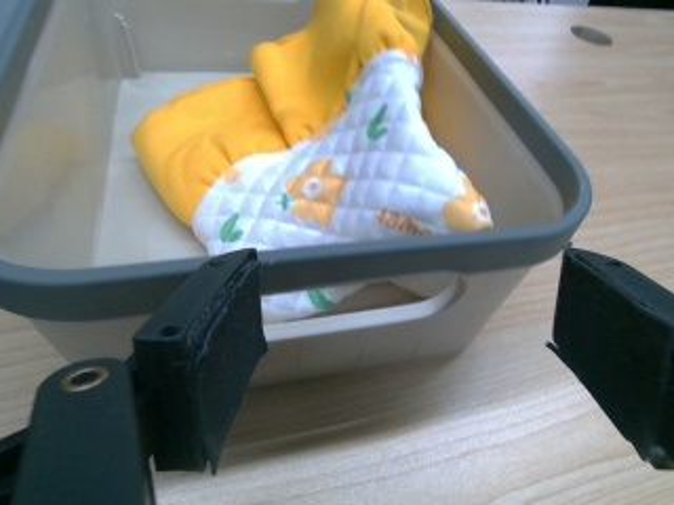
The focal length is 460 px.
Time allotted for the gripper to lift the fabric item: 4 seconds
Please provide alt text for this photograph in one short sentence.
A padded, flower-patterned fabric item lies in an open bin on a wooden surface, with dark gripper fingers in front.
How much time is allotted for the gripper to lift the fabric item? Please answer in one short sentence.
The gripper is allotted 4 seconds to lift the fabric item.
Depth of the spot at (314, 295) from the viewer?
188 mm, roughly.
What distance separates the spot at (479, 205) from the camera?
Approximately 160 mm.
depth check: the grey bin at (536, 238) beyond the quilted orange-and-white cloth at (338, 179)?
No.
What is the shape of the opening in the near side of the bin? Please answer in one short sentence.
The opening is an elongated slot with a rounded end.
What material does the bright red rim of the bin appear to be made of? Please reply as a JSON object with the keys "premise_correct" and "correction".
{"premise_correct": false, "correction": "The rim of the bin is grey, not bright red, and it appears to be plastic."}
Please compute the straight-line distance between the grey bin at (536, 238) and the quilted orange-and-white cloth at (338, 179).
approx 87 mm
